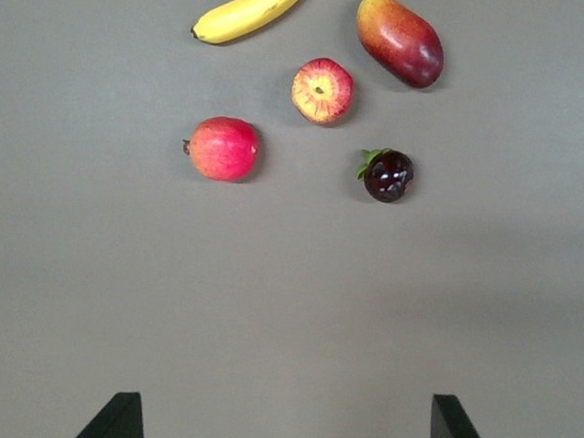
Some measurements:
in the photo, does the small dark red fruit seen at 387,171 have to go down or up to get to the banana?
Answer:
Up.
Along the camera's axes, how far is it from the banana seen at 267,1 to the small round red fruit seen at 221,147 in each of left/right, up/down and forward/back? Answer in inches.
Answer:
2.0 in left, 6.5 in down and 0.0 in forward.
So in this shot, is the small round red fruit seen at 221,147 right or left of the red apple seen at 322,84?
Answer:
Left.
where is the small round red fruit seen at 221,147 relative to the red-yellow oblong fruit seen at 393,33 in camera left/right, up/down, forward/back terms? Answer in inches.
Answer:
7.5 in left, 4.7 in down and 0.9 in forward.
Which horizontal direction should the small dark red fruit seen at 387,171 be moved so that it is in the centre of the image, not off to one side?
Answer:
Left.
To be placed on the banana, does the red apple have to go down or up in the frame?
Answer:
Up.
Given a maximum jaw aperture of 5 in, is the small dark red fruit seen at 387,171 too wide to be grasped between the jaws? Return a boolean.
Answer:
False
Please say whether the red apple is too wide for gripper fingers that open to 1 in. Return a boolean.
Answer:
True
